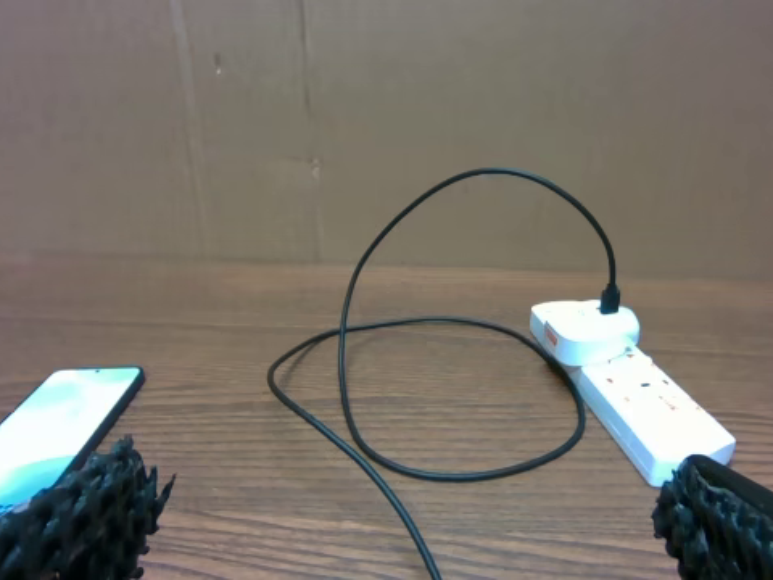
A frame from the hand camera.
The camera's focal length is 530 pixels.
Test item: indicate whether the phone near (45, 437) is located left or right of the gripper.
It's left for the phone near (45, 437).
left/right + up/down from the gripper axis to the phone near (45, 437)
It's 260 mm left and 170 mm down in the gripper's frame.
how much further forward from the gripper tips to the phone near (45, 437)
Around 207 mm forward.
